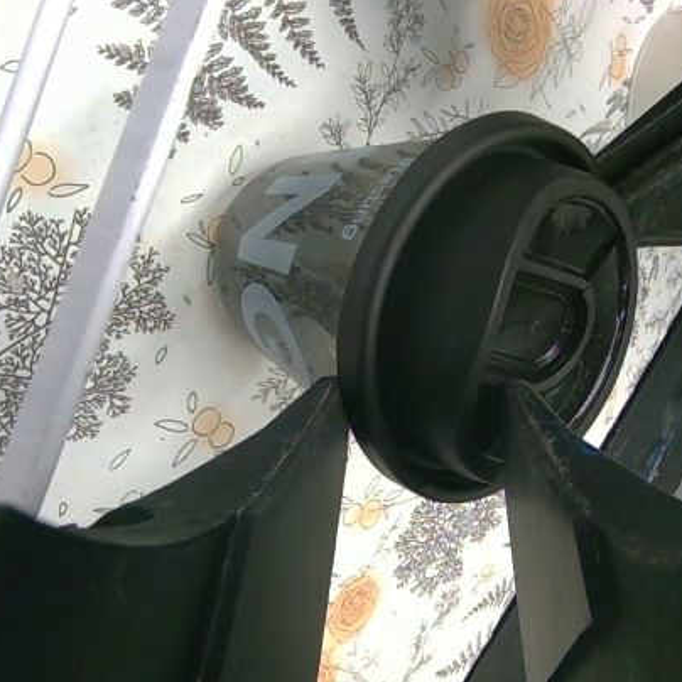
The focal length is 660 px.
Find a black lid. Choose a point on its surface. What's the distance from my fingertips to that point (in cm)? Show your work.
Where the fingertips would meet: pixel (418, 393), depth ≈ 14.9 cm
Black lid: pixel (495, 272), depth ≈ 12.1 cm
Ahead = object depth − fingertip depth = 12.1 − 14.9 = -2.8 cm
Right of the fingertips ≈ 1.4 cm
Down from the fingertips ≈ -2.5 cm
Distance = √(ahead² + right² + down²) = √((-2.8)² + 1.4² + (-2.5)²) = 4.0 cm
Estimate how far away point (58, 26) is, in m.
0.159
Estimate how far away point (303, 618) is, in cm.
9.8
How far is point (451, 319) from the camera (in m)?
0.124
